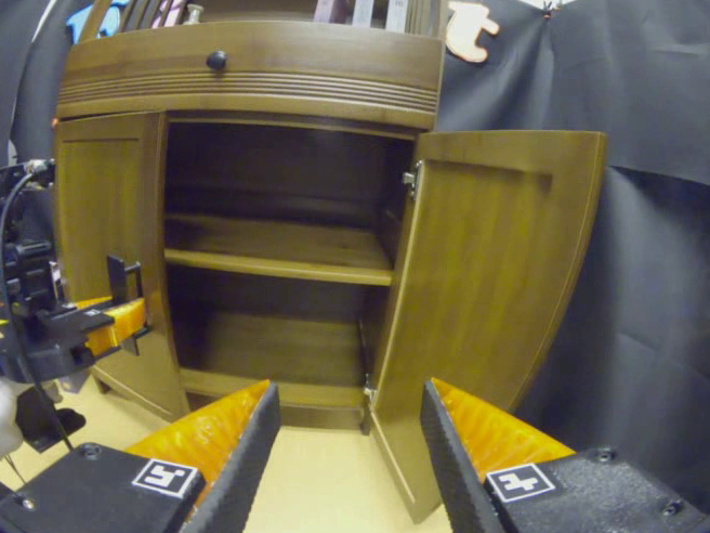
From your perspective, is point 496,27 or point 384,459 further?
point 496,27

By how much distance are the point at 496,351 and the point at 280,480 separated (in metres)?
0.451

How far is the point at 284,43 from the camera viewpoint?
34.3 centimetres

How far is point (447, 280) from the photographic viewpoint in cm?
32.7

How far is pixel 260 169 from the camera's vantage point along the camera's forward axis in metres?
0.751

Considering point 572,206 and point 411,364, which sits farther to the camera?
point 411,364

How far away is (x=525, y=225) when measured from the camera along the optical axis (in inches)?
8.22

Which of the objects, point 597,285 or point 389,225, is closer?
point 389,225

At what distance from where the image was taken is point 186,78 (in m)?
0.346

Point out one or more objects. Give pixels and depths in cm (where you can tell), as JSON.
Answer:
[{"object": "shelves", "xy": [276, 255], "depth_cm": 50.5}, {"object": "wooden shoe cabinet", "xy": [249, 77], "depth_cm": 35.5}, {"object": "pale floor", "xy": [319, 515]}]

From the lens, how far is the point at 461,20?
2.673ft

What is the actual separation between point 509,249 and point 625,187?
0.759 meters

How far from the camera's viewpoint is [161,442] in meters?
0.086

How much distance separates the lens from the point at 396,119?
38.1cm

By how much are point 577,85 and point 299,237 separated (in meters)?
0.999

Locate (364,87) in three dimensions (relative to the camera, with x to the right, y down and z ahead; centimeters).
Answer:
(1.1, -24.7, 36.8)

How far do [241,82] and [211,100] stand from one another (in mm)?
46

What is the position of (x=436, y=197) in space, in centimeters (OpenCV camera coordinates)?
(8.8, -8.3, 35.7)
